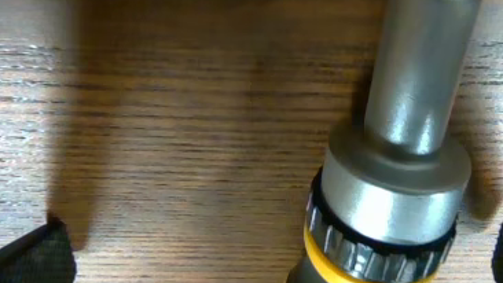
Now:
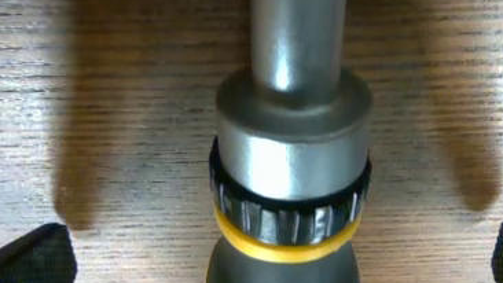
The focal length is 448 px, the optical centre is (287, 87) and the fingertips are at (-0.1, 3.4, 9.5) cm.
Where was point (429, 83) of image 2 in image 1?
[494, 137]
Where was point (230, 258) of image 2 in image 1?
out of view
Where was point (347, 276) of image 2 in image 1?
out of view
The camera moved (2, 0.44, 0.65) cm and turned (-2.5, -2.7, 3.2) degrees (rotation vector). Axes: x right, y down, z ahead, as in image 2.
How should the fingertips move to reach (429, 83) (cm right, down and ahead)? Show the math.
Same point in image 1: (494, 137)
Lens distortion: small
With the camera's turn undone = (494, 137) rotated by (2.5, 2.7, -3.2) degrees = (521, 106)
Shift in x = 521 − 429 = 92 px
Pixels from centre = 521 − 287 = 234 px
Depth = (focal length × move right − pixels from centre × move ahead) ÷ shift = (448 × 2 − 234 × 0.65) ÷ 92 = (896 − 152.1) ÷ 92 = 743.9 ÷ 92 = 8.1 cm
Right of the camera = (x − centre x) × depth ÷ focal length = (429 − 287) × 8.1 ÷ 448 = 2.6 cm
Down from the camera = (y − centre y) × depth ÷ focal length = (83 − 87) × 8.1 ÷ 448 = -0.1 cm
From the fingertips = (right, down, depth) − fingertips = (2.6, -0.1, 8.1) − (-0.1, 3.4, 9.5) = (2.7, -3.5, -1.4) cm
Between the fingers? no
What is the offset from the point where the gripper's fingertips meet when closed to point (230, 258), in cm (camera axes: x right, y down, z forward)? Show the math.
Same point in image 1: out of view, so can't triangulate
Depth ≈ 7.6 cm
Right of the camera = (x − centre x) × depth ÷ focal length = (230 − 287) × 7.6 ÷ 448 = -1.0 cm
Down from the camera = (y − centre y) × depth ÷ focal length = (258 − 87) × 7.6 ÷ 448 = 2.9 cm
From the fingertips = (right, down, depth) − fingertips = (-1.0, 2.9, 7.6) − (-0.1, 3.4, 9.5) = (-0.9, -0.5, -1.9) cm
Between the fingers? maybe
